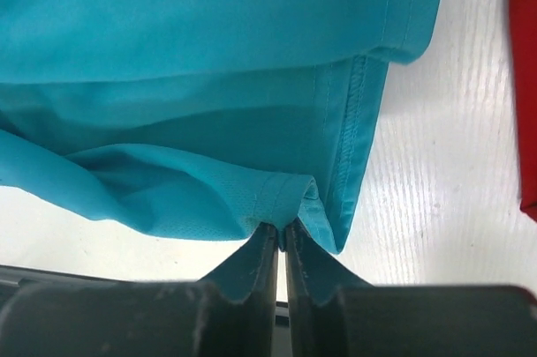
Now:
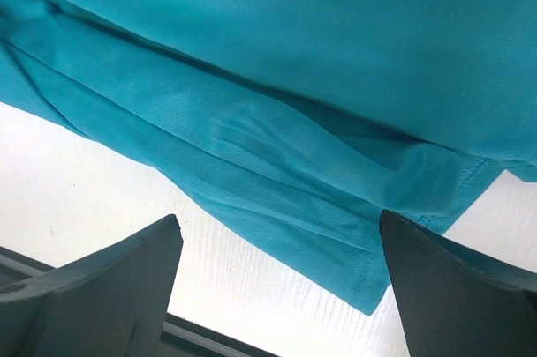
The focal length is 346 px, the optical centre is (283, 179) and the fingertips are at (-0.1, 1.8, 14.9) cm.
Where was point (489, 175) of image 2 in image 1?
[378, 72]
